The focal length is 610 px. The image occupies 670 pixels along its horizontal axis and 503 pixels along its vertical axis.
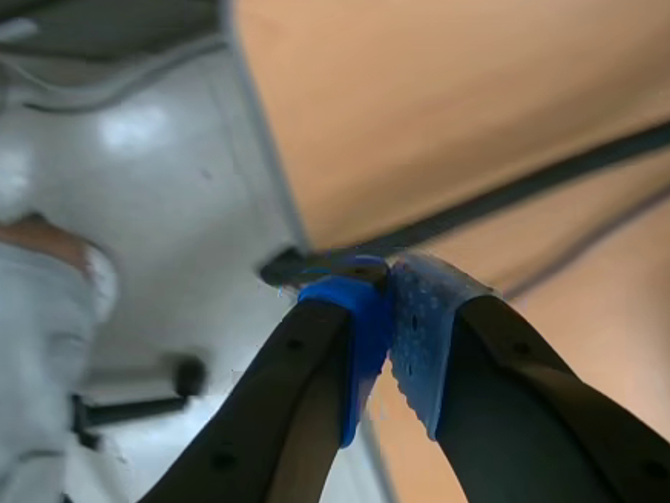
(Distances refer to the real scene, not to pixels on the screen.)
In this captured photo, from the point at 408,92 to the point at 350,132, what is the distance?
3.8 cm

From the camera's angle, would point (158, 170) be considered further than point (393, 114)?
Yes

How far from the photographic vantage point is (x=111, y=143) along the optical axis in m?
1.04

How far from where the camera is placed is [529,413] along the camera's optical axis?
0.263 ft

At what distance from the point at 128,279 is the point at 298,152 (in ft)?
2.82

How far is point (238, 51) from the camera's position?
32.6 centimetres

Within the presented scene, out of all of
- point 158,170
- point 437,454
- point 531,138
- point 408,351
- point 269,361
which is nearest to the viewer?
point 269,361

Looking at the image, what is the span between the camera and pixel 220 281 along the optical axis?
1.10 meters

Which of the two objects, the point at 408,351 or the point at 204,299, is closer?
the point at 408,351

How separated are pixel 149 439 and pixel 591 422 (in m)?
1.24

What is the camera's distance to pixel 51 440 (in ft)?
2.16

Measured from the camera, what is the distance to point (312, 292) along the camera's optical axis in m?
0.11

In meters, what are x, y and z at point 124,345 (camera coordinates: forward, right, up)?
(1.145, -0.400, -0.180)

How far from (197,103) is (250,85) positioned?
2.393 ft

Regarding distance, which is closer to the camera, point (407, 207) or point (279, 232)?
point (407, 207)

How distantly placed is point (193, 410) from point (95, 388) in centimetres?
19.7

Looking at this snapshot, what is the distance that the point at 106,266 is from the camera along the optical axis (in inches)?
42.48

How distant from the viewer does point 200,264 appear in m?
1.09

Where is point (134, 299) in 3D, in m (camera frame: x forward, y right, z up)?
(1.119, -0.373, -0.090)

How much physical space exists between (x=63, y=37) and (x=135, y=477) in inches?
34.49

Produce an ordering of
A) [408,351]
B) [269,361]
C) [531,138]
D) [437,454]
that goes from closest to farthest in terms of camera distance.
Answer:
[269,361] → [408,351] → [531,138] → [437,454]

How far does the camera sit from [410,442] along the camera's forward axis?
1.232ft

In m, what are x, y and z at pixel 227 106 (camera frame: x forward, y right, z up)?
(1.017, -0.180, 0.244)
